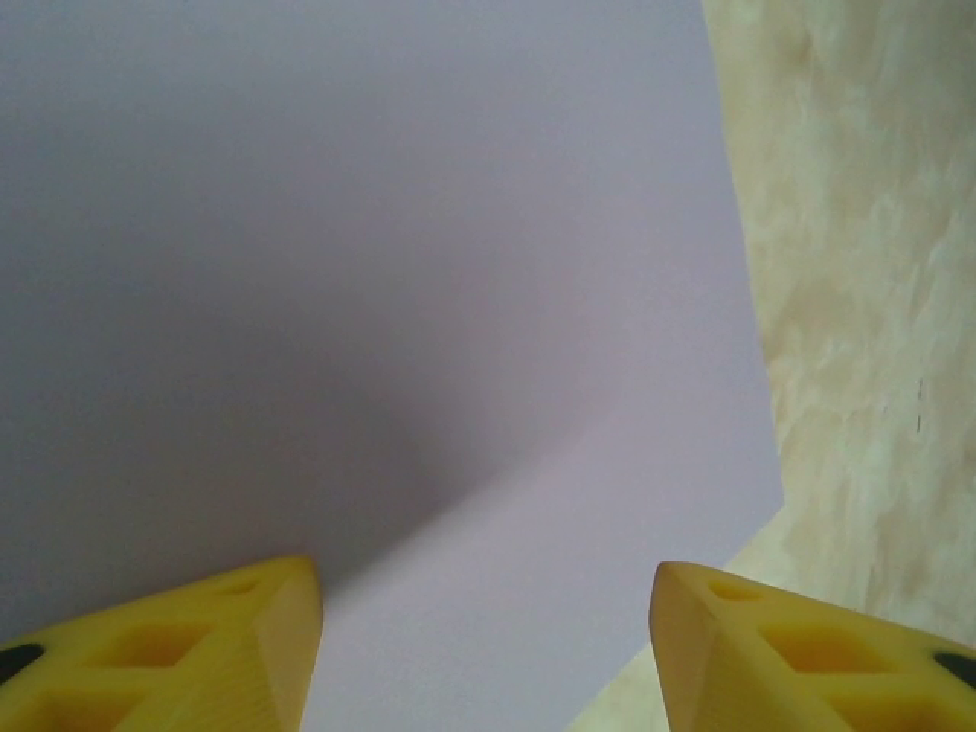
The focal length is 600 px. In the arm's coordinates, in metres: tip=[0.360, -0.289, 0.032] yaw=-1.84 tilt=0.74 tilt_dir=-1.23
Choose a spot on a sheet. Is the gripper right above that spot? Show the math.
Sheet: at (382, 275)
Going straight down, the gripper lands at: (430, 560)
Gap right in the picture ≈ -0.009 m
Gap up in the picture ≈ 0.049 m
Picture right, in the arm's axes = (cos(yaw), sin(yaw)) = (cos(-1.84), sin(-1.84)) = (-0.266, -0.964)
Picture up, in the arm's axes = (-sin(yaw), cos(yaw)) = (0.964, -0.266)
Move = gap right · picture right + gap up · picture up = -0.009 · (-0.266, -0.964) + 0.049 · (0.964, -0.266) = (0.050, -0.004) m
Target = tip + move = (0.360, -0.289) + (0.050, -0.004) = (0.410, -0.293) m
Distance to move = √(0.050² + (-0.004)²) = 0.050 m
Lined up (within 0.02 m)? 0.050 ≥ 0.02, so no
